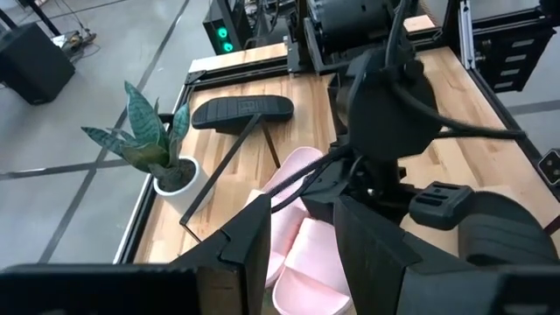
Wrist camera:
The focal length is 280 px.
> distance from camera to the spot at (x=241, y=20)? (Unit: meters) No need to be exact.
About 2.11 meters from the camera.
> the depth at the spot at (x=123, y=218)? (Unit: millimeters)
The depth is 1795 millimeters.
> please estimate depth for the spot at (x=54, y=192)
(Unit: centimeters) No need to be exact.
The depth is 208 centimeters.
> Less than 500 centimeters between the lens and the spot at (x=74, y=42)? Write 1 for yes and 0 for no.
1
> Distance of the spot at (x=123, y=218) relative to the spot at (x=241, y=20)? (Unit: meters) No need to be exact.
Just about 1.61 meters.
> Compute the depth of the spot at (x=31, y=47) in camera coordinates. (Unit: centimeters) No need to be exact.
The spot at (x=31, y=47) sits about 282 centimeters away.
